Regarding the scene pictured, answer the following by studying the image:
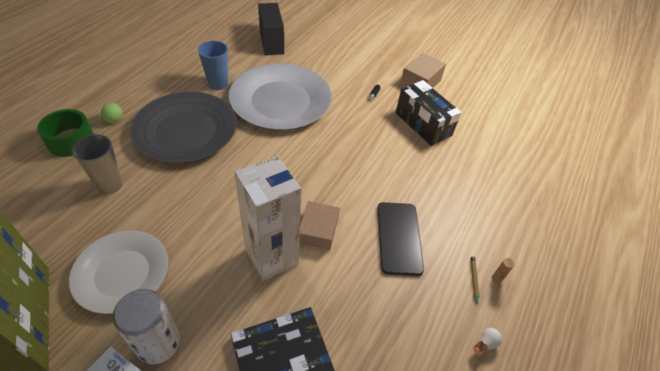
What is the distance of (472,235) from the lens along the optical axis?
864 mm

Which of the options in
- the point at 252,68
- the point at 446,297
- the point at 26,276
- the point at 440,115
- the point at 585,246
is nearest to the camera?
the point at 26,276

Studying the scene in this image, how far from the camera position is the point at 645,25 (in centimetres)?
143.0

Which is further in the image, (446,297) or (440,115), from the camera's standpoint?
(440,115)

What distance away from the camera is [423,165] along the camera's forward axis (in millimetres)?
974

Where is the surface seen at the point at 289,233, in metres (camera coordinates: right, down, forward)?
(-0.064, 0.076, 0.706)

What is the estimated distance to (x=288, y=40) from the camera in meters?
1.24

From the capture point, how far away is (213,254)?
31.49 inches

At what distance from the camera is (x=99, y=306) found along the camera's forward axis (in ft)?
2.33

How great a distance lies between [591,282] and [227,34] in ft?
3.44

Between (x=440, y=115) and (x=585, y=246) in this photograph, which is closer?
(x=585, y=246)

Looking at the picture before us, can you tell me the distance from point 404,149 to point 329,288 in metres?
0.38

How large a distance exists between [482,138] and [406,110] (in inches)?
7.39

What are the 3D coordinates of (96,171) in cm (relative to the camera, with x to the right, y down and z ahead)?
(-41.8, -2.6, 80.5)

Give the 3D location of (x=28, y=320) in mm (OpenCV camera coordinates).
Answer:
(-423, 190, 632)

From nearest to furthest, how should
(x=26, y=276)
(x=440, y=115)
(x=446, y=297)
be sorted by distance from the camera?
1. (x=26, y=276)
2. (x=446, y=297)
3. (x=440, y=115)

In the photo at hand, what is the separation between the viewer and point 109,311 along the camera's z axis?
2.314ft

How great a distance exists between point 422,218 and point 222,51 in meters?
0.60

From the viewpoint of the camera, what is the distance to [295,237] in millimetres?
724

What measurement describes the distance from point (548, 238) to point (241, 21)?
3.188ft

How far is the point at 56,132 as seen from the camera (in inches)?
37.46

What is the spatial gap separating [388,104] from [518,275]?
49.8 cm

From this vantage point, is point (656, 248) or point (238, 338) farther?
point (656, 248)
